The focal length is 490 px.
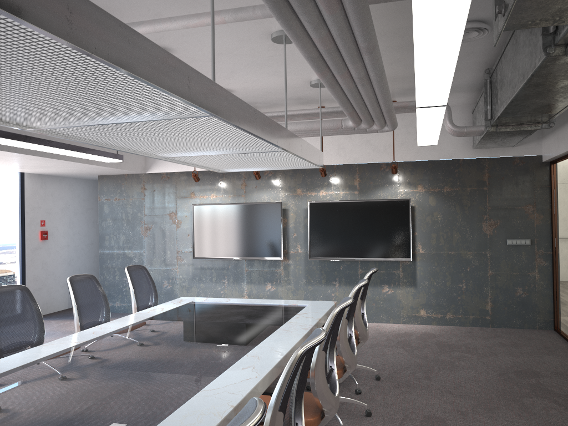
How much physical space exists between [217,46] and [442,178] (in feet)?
14.1

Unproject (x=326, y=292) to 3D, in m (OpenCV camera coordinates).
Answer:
(0.69, 1.29, 8.00)

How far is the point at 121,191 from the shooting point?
902 centimetres

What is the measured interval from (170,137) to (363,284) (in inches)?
74.7

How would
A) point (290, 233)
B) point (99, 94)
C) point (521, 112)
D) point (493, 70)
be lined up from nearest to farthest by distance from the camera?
point (99, 94)
point (521, 112)
point (493, 70)
point (290, 233)

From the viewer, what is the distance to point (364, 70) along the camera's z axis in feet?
12.6

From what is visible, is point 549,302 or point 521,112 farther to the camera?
point 549,302

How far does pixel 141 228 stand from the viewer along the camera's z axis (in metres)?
8.91

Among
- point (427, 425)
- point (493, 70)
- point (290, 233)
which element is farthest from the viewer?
point (290, 233)

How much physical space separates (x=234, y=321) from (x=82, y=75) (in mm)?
2885

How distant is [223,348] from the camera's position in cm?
359

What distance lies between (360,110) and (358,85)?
0.99 metres

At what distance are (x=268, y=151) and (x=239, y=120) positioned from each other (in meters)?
1.24

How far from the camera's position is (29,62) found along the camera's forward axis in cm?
193

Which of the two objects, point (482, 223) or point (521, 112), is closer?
point (521, 112)

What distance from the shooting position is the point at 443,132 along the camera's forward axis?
7.53 m

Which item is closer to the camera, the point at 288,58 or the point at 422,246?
the point at 288,58

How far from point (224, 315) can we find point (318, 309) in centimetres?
96

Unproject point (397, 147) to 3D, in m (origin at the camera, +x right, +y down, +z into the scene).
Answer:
(1.79, -1.02, 7.71)

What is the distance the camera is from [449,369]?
5394 mm

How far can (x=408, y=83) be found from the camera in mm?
6175

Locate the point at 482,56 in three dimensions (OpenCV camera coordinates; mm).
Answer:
(2089, -1645, 5182)

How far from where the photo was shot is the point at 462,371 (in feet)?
17.4
